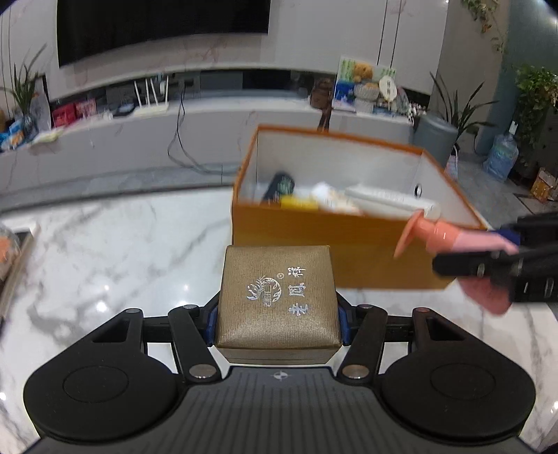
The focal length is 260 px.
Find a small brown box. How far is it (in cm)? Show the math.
Location: (278, 313)
Edges: (218, 305), (336, 305)
Size in pixels = 336 − 218 = 118 px
Actual size ≈ 5.4 cm
Depth = focal length × actual size / size in pixels = 260 × 5.4 / 118 = 11.9 cm
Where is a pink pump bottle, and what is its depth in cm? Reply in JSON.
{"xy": [442, 237], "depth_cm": 15.1}
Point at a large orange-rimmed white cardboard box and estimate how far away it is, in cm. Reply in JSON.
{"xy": [361, 243], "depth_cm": 25.0}
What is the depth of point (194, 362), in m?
0.065
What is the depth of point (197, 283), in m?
0.296
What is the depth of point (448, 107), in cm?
138.3
